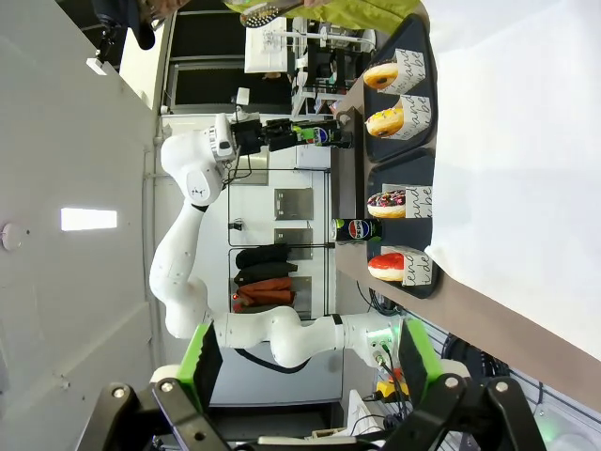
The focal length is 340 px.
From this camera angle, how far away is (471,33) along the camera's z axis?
0.35m

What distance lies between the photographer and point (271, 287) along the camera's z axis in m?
3.03

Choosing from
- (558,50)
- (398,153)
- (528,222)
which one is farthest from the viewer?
(398,153)

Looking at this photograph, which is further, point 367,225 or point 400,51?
point 367,225

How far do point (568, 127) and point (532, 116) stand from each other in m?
0.06

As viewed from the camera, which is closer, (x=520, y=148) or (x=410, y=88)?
(x=520, y=148)

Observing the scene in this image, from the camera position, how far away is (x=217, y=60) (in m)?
3.43

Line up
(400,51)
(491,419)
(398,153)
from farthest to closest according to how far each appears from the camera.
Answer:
(398,153)
(400,51)
(491,419)

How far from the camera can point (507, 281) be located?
33.8 centimetres

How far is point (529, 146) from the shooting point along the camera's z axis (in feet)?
0.97

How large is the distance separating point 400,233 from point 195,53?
370.4cm

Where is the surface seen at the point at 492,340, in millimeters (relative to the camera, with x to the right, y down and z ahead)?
(254, 134, 377)

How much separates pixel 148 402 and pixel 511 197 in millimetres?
373

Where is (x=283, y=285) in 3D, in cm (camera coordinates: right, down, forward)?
(-10.9, 43.5, 301.9)

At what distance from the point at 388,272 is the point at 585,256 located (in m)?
0.35

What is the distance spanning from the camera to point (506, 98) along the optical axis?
31.5 cm

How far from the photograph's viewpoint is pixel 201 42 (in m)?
3.39

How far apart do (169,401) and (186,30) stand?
4.27 metres

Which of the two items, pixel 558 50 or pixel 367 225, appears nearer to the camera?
pixel 558 50

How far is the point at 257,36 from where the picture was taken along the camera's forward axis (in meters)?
2.13

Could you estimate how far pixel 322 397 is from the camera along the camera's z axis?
3169mm

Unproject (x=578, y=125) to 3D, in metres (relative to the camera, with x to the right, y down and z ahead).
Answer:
(0.256, -0.100, 0.220)

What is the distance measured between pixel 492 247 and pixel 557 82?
0.21 metres
